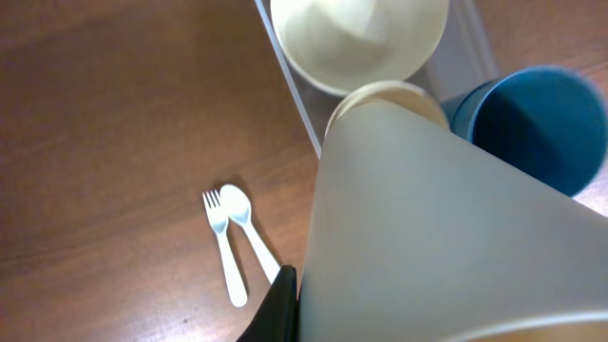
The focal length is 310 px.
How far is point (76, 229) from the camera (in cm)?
40.9
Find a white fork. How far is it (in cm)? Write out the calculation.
Location: (216, 214)
Edges: (210, 191), (241, 306)
Size in pixels = √((241 − 210)² + (306 − 191)²) = 119 px
True size ≈ 16.3 cm
Distance = focal length × true size ÷ size in pixels = 310 × 16.3 ÷ 119 = 42.5 cm
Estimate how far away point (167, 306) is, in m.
0.421
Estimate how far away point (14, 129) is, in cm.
39.5
